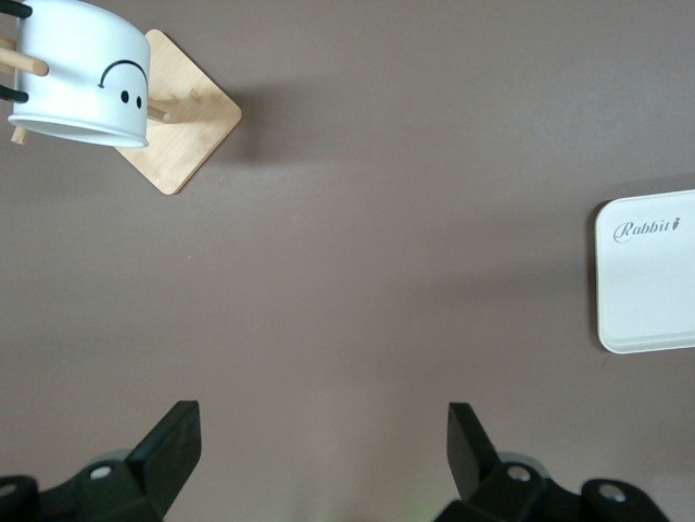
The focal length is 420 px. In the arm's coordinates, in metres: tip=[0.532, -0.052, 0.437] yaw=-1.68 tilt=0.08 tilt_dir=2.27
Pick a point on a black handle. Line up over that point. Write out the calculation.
Black handle: at (20, 97)
Spot straight below the gripper: (360, 264)
Offset right in the image ≈ -0.223 m
Offset up in the image ≈ 0.164 m
Image right, in the arm's axes = (cos(yaw), sin(yaw)) = (cos(-1.68), sin(-1.68)) = (-0.109, -0.994)
Image up, in the arm's axes = (-sin(yaw), cos(yaw)) = (0.994, -0.109)
Move = offset right × image right + offset up × image up = -0.223 × (-0.109, -0.994) + 0.164 × (0.994, -0.109) = (0.187, 0.204) m
New position = tip + move = (0.532, -0.052) + (0.187, 0.204) = (0.719, 0.152) m
Length of the move = √(0.187² + 0.204²) = 0.277 m
Already lined up (within 0.02 m)? 0.277 ≥ 0.02, so no
